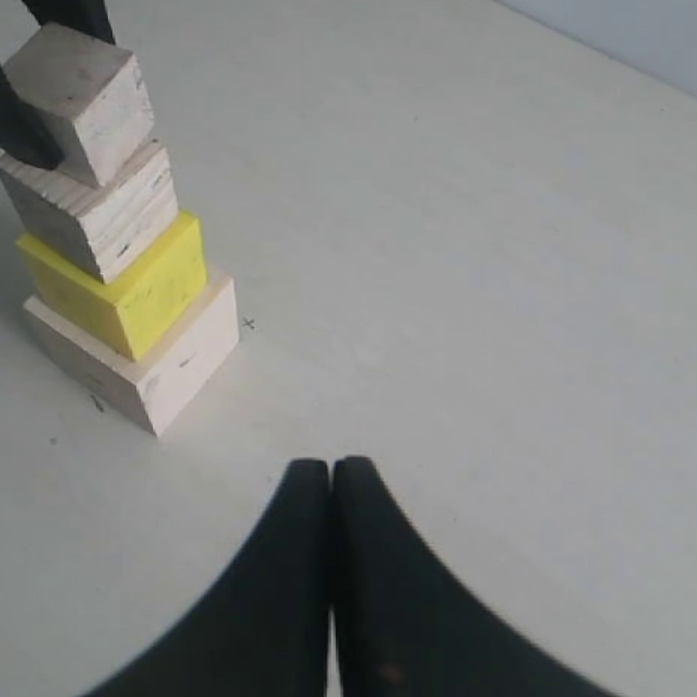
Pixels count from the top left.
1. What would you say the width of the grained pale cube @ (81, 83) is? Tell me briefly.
About 43 millimeters, judging by the image.
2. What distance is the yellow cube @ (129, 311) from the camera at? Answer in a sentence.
I'd say 347 millimeters.
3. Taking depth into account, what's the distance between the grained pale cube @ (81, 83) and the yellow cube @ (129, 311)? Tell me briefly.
approx 111 millimeters
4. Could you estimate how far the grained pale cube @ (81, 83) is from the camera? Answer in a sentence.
It's 276 millimeters away.
